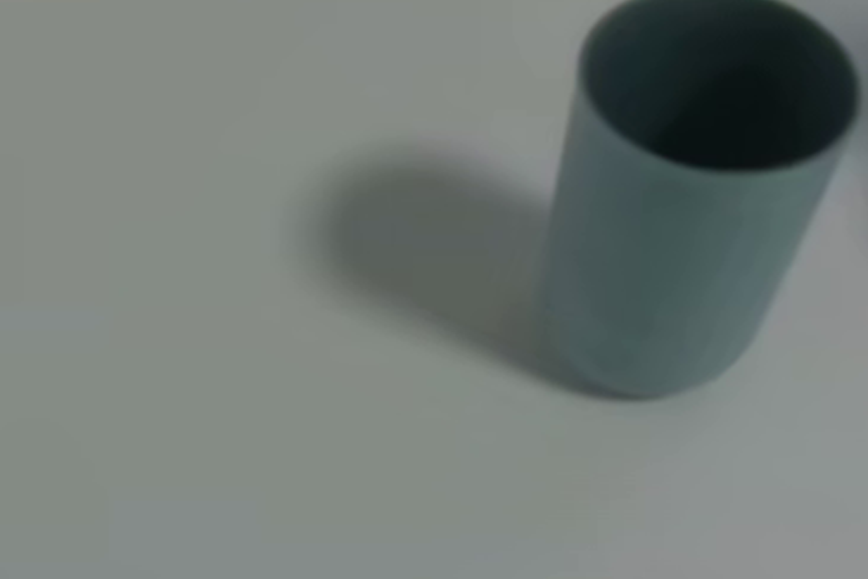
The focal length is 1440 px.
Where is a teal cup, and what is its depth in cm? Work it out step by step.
Pixel: (717, 98)
Opposite edges: (562, 170), (809, 217)
Apparent span = √((809 - 562)² + (217 - 170)²) = 251 px
Real span ≈ 6.1 cm
Depth = focal length · real span / apparent span = 1440 · 6.1 / 251 = 35.0 cm
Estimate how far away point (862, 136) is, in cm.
48.8
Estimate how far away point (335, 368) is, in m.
0.427
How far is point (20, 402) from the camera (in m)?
0.422
